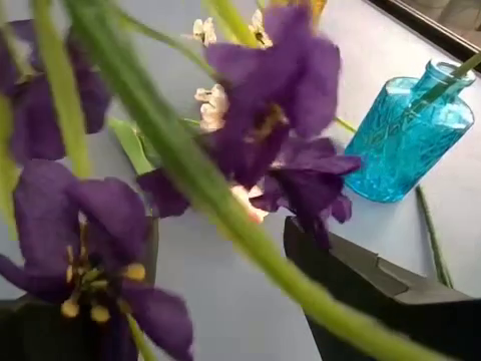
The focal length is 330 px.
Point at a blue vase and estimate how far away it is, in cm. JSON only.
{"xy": [406, 135], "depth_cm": 23.4}
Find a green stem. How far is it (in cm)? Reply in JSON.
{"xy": [132, 21], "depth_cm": 45.1}
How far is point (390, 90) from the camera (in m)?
0.24
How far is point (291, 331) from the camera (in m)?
0.20
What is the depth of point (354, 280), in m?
0.07
